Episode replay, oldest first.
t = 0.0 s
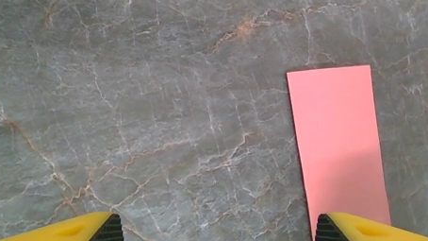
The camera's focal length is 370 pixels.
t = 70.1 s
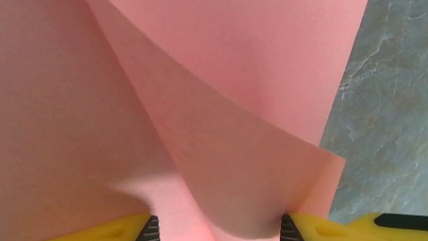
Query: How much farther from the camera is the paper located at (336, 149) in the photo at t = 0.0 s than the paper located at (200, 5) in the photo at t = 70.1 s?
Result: 214 millimeters
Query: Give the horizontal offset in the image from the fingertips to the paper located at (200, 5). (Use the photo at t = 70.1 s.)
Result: left by 4 millimeters
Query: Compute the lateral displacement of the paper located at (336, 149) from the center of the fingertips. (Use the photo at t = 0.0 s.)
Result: right by 92 millimeters
